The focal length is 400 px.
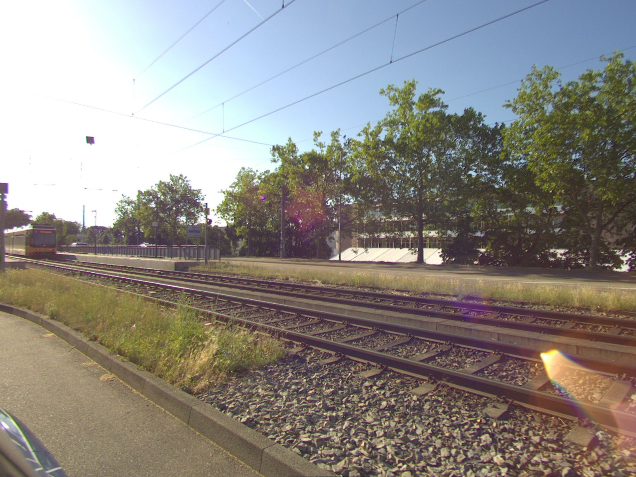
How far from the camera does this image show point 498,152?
27.4 metres

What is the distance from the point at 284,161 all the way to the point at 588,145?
88.3ft

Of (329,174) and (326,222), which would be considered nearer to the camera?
(329,174)

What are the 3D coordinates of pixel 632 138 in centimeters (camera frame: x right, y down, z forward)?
(1629, -500, 1976)

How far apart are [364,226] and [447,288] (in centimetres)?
3236

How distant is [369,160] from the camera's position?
29122mm

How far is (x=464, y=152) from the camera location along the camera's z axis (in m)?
27.5

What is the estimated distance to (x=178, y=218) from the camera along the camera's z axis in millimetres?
64989

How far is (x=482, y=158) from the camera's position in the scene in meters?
28.5

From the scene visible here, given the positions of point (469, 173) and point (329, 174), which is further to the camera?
point (329, 174)

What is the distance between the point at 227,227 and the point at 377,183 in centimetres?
2777

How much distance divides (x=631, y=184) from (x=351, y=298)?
1948 cm

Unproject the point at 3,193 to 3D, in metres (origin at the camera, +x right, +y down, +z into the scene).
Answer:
(-11.55, -1.59, 15.14)

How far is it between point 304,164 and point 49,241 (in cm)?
3143

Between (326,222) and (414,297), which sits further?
(326,222)

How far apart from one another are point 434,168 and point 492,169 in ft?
15.9

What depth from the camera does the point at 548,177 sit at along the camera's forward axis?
2349 centimetres

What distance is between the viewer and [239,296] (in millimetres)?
10644

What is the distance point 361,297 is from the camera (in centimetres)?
1052

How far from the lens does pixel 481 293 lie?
9780 mm

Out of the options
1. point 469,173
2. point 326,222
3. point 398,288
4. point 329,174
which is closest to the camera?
point 398,288

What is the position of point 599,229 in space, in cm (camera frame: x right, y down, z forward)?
(1966, -61, 2684)

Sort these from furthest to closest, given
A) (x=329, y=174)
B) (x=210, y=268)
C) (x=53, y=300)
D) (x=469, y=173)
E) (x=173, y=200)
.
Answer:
(x=173, y=200) → (x=329, y=174) → (x=469, y=173) → (x=210, y=268) → (x=53, y=300)
